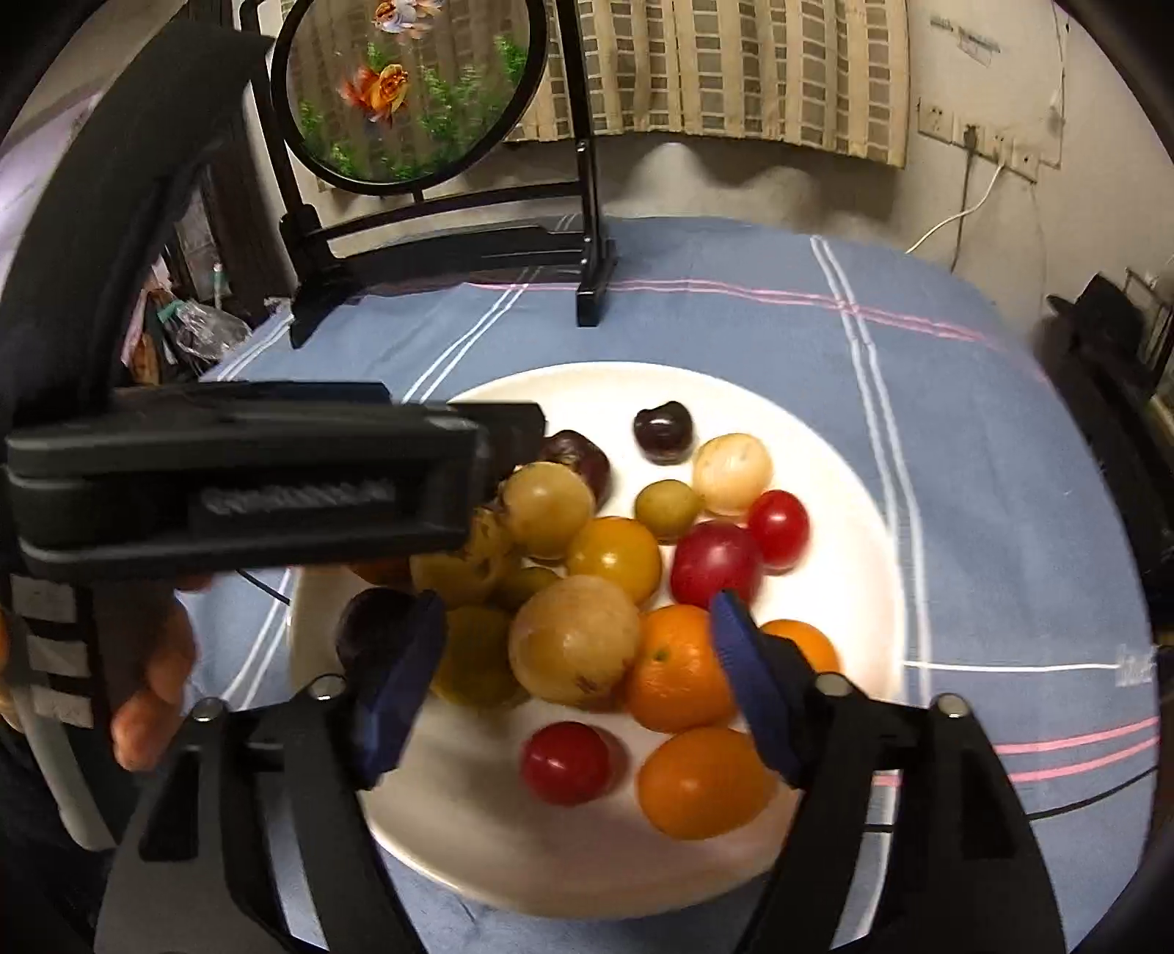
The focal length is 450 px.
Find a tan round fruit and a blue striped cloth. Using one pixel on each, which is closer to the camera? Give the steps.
Tan round fruit: pixel (577, 637), depth ~ 12.6 cm
Blue striped cloth: pixel (886, 352), depth ~ 26.7 cm
Depths: 12.6 < 26.7
Closer to the camera: tan round fruit
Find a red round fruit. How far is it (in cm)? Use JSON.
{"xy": [776, 521], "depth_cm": 16.8}
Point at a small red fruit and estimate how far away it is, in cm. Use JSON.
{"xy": [569, 766], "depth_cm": 11.8}
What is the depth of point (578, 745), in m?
0.122
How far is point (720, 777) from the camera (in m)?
0.103
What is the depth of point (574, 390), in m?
0.251
